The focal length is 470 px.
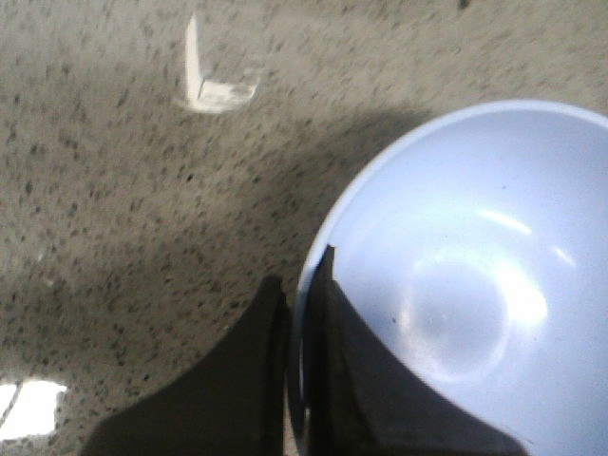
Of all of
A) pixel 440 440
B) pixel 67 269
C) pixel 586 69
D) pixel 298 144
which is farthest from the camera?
pixel 586 69

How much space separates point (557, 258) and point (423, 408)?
0.129 meters

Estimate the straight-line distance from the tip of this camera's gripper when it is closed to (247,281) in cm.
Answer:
6.2

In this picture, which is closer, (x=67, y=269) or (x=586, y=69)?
(x=67, y=269)

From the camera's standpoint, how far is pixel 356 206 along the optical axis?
142 mm

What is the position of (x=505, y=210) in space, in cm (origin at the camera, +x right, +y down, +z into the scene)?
(7.1, 0.1, 16.6)

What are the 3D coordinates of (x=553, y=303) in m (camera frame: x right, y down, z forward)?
(0.089, 0.034, 0.170)

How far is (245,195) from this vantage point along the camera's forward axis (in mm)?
177

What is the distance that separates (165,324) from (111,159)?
2.37 inches

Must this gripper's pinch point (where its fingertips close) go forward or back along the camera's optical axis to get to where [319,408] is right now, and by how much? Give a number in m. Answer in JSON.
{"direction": "back", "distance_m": 0.036}

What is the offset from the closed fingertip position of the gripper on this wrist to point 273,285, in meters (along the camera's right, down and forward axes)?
(-0.007, -0.015, -0.008)

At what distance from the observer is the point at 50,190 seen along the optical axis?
0.156 meters

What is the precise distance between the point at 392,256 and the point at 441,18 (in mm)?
121

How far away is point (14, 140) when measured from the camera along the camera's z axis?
154 mm

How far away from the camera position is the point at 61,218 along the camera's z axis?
15.6cm

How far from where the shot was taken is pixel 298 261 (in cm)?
18.2

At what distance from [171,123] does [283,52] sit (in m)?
0.054

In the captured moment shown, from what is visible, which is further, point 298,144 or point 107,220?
point 298,144

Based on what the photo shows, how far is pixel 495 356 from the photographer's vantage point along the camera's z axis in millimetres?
171

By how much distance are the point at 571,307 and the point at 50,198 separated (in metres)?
0.183

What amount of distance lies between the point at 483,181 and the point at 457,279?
0.121ft

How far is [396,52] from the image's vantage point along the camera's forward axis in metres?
0.206

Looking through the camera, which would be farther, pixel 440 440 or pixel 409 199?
pixel 409 199

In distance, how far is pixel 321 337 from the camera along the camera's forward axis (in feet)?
0.283

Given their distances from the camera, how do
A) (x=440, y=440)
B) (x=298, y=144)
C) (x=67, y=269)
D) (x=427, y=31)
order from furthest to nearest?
(x=427, y=31)
(x=298, y=144)
(x=67, y=269)
(x=440, y=440)

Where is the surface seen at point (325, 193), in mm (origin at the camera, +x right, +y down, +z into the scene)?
(8, -6, 189)

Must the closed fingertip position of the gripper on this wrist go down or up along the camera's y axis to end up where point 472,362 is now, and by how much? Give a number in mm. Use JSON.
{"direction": "down", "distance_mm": 22}
